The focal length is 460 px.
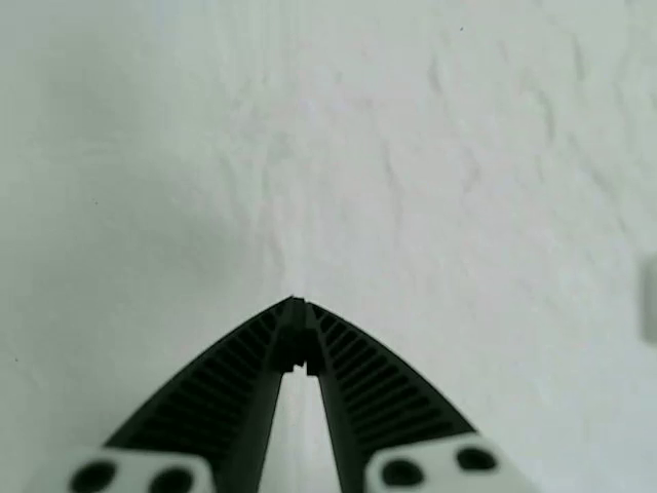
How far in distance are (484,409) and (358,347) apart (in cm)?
10.2

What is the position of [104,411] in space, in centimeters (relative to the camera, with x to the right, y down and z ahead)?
(-10.5, 7.8, 22.0)

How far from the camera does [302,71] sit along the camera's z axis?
0.652ft

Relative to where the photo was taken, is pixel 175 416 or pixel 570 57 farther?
pixel 570 57

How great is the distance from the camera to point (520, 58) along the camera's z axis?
181mm

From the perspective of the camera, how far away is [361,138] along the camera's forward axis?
7.64 inches

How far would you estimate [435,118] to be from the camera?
18.8cm

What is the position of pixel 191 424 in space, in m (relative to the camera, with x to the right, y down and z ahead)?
(-0.025, 0.033, 0.086)

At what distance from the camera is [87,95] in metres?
0.220

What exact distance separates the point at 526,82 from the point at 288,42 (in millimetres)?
98

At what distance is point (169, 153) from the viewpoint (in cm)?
21.2

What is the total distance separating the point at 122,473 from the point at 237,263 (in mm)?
136

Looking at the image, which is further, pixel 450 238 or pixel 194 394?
pixel 450 238

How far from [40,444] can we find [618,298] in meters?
0.268

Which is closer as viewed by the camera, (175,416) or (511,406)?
(175,416)

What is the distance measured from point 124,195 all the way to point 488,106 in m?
0.164

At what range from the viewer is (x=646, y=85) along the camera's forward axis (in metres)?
0.172

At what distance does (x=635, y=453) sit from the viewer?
0.576ft

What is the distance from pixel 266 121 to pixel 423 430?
15.3 cm

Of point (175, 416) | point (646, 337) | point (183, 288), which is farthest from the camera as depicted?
point (183, 288)

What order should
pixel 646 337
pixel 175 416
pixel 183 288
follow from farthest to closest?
pixel 183 288 → pixel 646 337 → pixel 175 416

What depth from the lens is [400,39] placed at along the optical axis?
7.48 inches

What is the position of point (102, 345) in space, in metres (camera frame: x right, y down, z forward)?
(-0.106, 0.047, 0.220)
